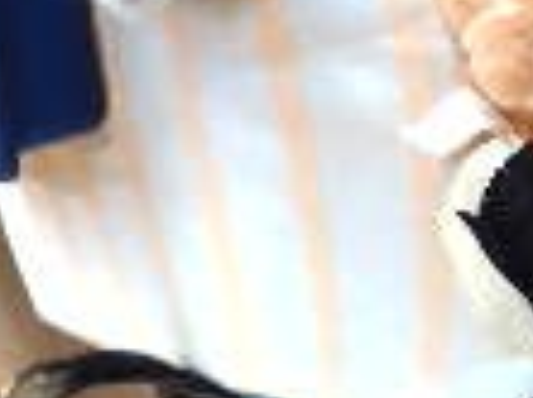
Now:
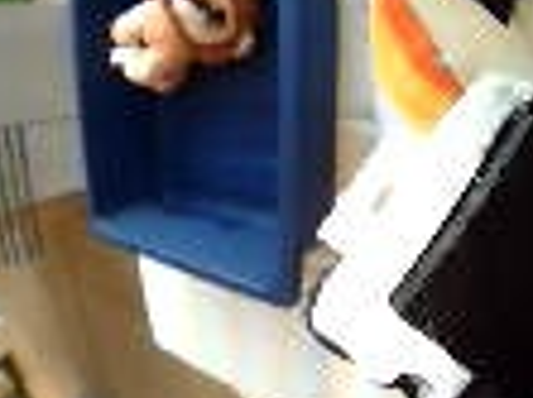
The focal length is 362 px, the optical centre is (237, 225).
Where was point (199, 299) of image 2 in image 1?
[49, 250]
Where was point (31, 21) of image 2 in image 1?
out of view
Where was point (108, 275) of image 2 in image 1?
hidden
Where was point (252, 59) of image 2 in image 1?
out of view
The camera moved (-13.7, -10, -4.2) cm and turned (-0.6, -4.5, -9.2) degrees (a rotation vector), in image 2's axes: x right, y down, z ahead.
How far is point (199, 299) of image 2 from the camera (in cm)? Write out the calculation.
In image 1: (49, 250)
Lens distortion: too large to triangulate
Estimated depth ~ 44.0 cm
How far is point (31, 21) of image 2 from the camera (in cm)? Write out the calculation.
In image 1: out of view, so can't triangulate
Estimated depth ~ 118.0 cm
